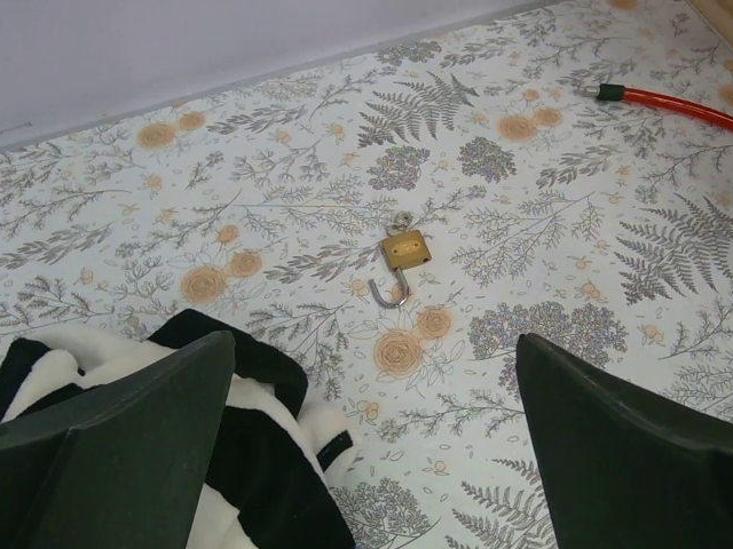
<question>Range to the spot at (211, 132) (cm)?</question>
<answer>~53.5 centimetres</answer>
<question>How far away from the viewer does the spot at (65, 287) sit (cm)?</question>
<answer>~44.2 centimetres</answer>
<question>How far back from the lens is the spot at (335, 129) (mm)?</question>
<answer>~532 millimetres</answer>
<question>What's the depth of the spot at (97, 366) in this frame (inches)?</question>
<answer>~13.8 inches</answer>
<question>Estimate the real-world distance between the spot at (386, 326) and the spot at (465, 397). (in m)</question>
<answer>~0.086 metres</answer>
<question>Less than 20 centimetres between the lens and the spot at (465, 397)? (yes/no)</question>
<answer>no</answer>
